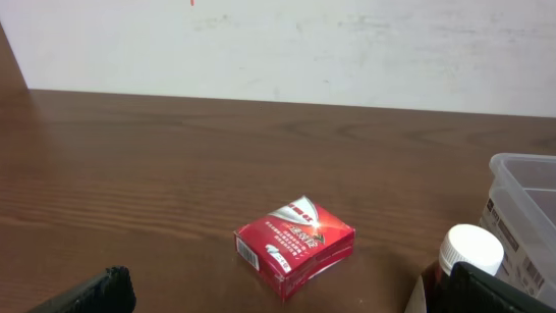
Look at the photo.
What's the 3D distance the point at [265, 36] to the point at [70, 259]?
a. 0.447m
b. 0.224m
a
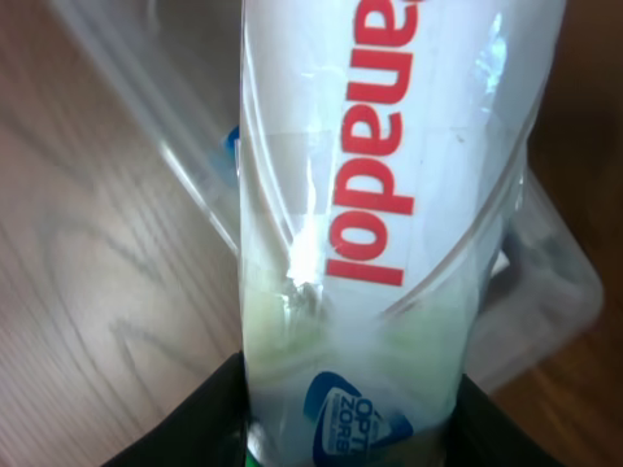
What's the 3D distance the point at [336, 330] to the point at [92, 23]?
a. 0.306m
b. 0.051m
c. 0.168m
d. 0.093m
a
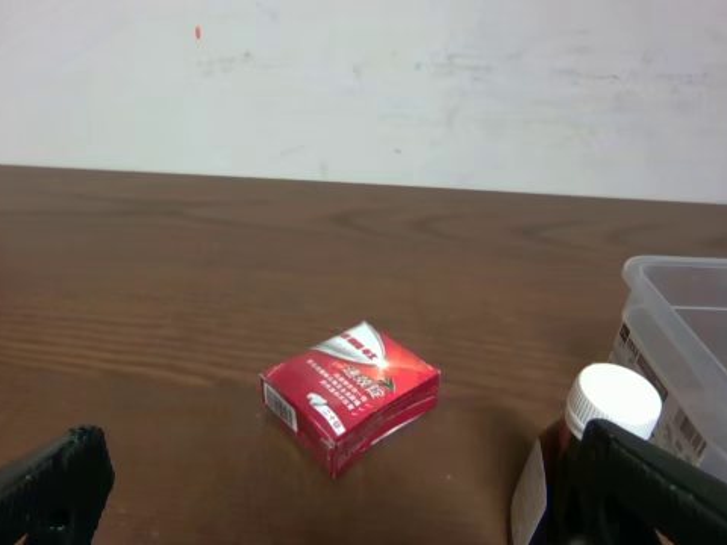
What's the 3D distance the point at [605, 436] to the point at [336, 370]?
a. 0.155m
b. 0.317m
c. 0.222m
c
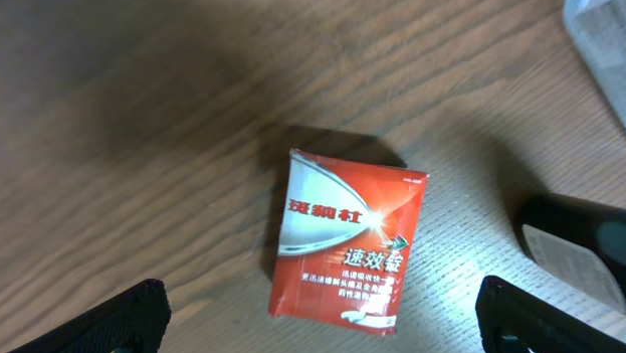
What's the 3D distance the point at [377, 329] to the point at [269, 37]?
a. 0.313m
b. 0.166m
b
